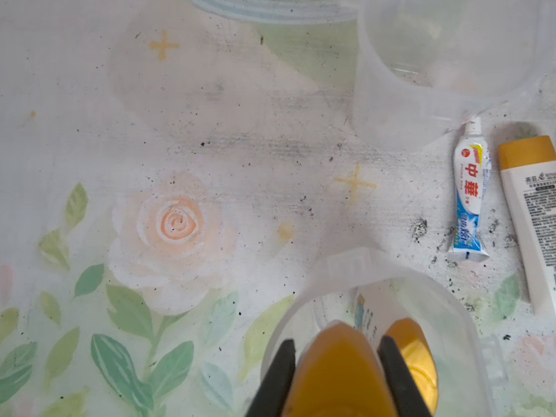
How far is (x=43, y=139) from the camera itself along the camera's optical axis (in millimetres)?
289

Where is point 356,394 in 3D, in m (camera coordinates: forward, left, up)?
(0.067, -0.016, -0.035)

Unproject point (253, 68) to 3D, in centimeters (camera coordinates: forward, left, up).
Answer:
(26.0, 1.9, 10.6)

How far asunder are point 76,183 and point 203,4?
16.5 cm

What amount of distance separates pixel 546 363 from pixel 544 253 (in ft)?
0.272

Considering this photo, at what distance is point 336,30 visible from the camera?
248 millimetres

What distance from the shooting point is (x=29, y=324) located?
0.286 m

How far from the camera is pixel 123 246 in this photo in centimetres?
27.5

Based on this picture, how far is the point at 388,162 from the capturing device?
0.239 metres

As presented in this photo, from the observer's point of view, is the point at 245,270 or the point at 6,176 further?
the point at 6,176

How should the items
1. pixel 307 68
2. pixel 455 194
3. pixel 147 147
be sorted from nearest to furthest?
1. pixel 455 194
2. pixel 307 68
3. pixel 147 147

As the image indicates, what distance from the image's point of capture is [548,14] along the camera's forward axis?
0.102 m

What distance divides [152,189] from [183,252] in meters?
0.051

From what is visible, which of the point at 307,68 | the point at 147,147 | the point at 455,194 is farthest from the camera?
the point at 147,147

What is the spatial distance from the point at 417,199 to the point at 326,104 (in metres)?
0.100

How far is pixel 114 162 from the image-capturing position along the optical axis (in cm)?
27.8

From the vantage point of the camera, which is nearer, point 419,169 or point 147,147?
point 419,169

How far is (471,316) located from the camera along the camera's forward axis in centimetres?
22.7

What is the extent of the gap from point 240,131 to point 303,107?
0.171 ft

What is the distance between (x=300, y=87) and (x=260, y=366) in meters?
0.199

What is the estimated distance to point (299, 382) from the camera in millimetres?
75

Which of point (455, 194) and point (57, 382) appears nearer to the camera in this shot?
point (455, 194)

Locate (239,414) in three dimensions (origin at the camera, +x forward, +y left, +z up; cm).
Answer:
(25.7, 2.4, -13.6)
